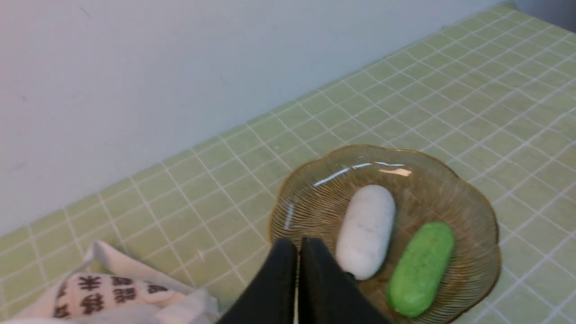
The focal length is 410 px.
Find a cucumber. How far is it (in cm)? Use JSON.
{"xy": [425, 259], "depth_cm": 40.4}
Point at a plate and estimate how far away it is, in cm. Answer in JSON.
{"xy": [434, 196], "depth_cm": 47.8}
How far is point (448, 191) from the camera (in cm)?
46.9
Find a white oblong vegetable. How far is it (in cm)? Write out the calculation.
Location: (362, 241)
Opposite edges: (342, 225), (389, 238)
Apparent size = √((389 - 342)² + (238 - 225)²) = 49 px
True size ≈ 5.2 cm
Distance from the camera = focal length × true size / apparent size = 410 × 5.2 / 49 = 43.5 cm
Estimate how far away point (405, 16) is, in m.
0.73
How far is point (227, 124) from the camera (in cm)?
62.5
